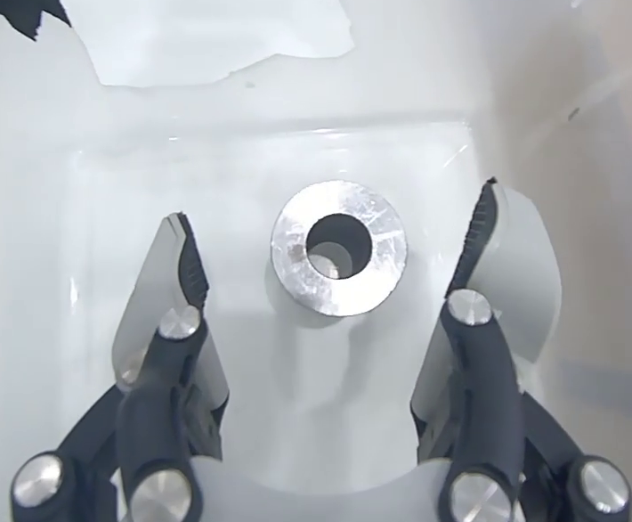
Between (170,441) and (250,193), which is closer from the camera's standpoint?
(170,441)

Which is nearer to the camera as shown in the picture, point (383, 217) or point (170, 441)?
point (170, 441)

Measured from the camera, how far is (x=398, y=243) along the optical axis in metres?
0.118

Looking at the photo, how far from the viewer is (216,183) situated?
17.2cm

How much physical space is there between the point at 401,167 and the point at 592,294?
0.086 metres

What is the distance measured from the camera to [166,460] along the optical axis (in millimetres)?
67

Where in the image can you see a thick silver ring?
(338, 258)

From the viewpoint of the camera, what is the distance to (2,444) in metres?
0.156

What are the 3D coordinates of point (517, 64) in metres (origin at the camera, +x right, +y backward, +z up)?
(0.070, -0.138, 0.068)

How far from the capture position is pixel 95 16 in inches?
4.08

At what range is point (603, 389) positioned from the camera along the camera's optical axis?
0.123m

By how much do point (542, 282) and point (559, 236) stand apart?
0.172 ft

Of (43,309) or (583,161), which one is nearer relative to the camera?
(583,161)

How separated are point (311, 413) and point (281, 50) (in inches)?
4.98

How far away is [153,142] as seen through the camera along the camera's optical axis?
172 mm

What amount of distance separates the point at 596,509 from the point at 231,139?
6.34 inches

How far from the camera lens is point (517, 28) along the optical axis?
12.2 centimetres

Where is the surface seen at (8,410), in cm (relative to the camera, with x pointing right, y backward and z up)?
(-11.0, -15.7, -5.3)
